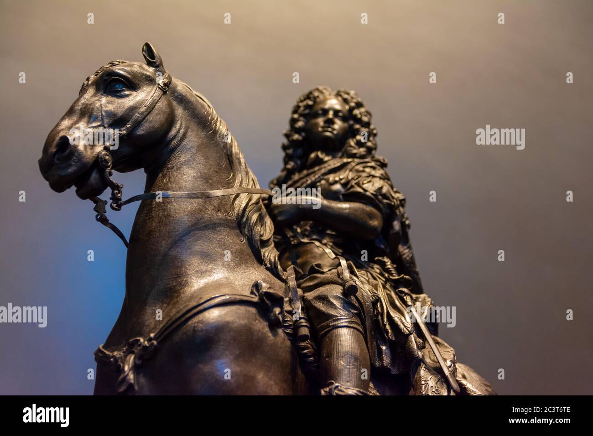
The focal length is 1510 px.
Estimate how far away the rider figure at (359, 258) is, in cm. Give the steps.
Opposite edges: (303, 95), (377, 392)
Physical size ≈ 29.9 cm
Apparent size = √((377 - 303)² + (392 - 95)²) = 306 px
Distance = focal length · physical size / apparent size = 1510 · 29.9 / 306 = 147.5 cm
